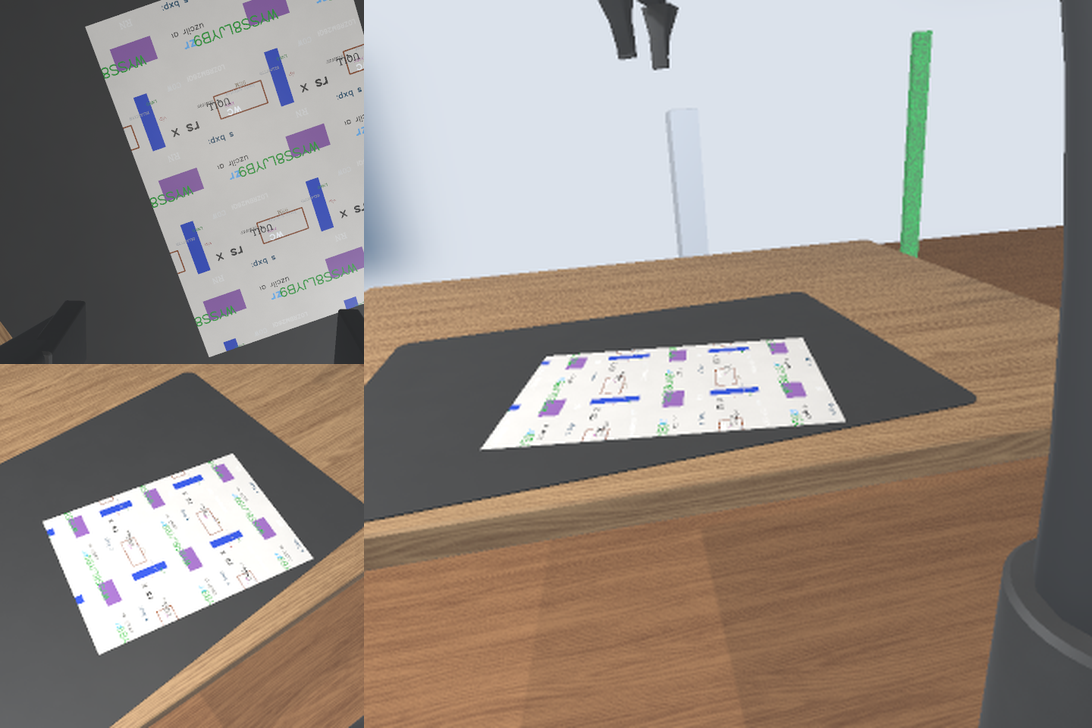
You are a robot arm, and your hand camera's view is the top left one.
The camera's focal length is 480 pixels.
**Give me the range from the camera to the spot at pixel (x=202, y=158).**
~39.8 centimeters

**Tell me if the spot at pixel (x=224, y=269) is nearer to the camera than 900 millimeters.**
yes

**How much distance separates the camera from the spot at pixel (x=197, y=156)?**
~39.8 centimeters

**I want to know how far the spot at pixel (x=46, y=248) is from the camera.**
~41.5 centimeters

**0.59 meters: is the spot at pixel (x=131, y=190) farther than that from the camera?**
no

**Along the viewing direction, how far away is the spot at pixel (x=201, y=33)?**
~38.4 centimeters

